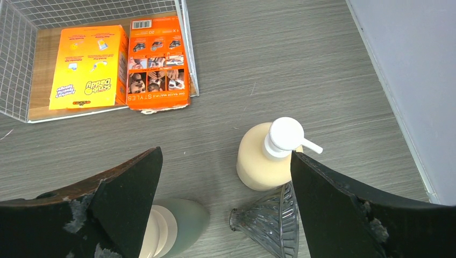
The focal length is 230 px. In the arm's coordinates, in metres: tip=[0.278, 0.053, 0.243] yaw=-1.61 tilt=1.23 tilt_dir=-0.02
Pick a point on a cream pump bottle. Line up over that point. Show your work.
Cream pump bottle: pixel (274, 138)
Spot straight below the gripper: (232, 191)
Gap right in the image ≈ 0.039 m
Gap up in the image ≈ 0.027 m
Image right, in the arm's axes = (cos(yaw), sin(yaw)) = (cos(-1.61), sin(-1.61)) = (-0.039, -0.999)
Image up, in the arm's axes = (-sin(yaw), cos(yaw)) = (0.999, -0.039)
Move = gap right × image right + gap up × image up = 0.039 × (-0.039, -0.999) + 0.027 × (0.999, -0.039) = (0.025, -0.040) m
Target = tip + move = (0.278, 0.053) + (0.025, -0.040) = (0.303, 0.013) m
Distance to move = √(0.025² + (-0.040)²) = 0.047 m
Lined up already (within 0.02 m)? 0.047 ≥ 0.02, so no
